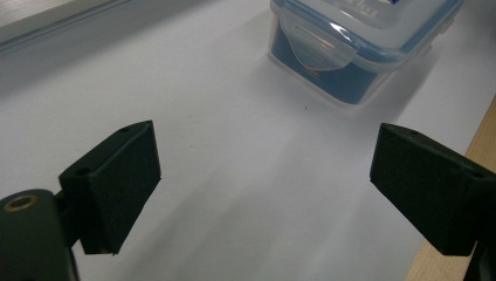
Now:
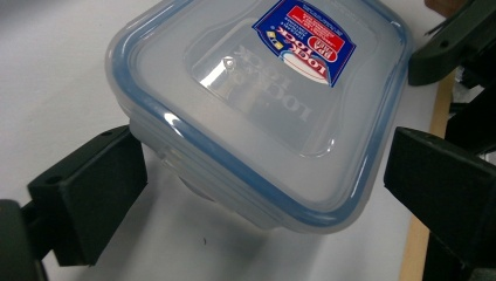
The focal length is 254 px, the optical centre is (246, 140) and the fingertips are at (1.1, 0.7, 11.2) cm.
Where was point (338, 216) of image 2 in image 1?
[402, 50]
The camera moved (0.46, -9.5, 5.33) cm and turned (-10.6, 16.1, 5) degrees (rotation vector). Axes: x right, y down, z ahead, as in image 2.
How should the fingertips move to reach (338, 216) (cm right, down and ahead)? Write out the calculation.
Match in image 1: (402, 50)
Lens distortion: small
With the camera's turn undone = (402, 50) rotated by (10.6, -16.1, -5) degrees = (315, -3)
Disparity in y = -3 − 216 = -219 px
Pixels from centre = -3 − 140 = -143 px
Depth = (focal length × move down − pixels from centre × move ahead) ÷ disparity = (254 × (-9.5) − (-143) × 5.33) ÷ (-219) = (-2413 − (-762.19)) ÷ (-219) = -1650.81 ÷ (-219) = 7.5 cm
Right of the camera = (x − centre x) × depth ÷ focal length = (338 − 246) × 7.5 ÷ 254 = 2.7 cm
Down from the camera = (y − centre y) × depth ÷ focal length = (216 − 140) × 7.5 ÷ 254 = 2.2 cm
Offset = (right, down, depth) − fingertips = (2.7, 2.2, 7.5) − (1.1, 0.7, 11.2) = (1.6, 1.5, -3.7) cm
If I closed now, would that point be between the fingertips? maybe
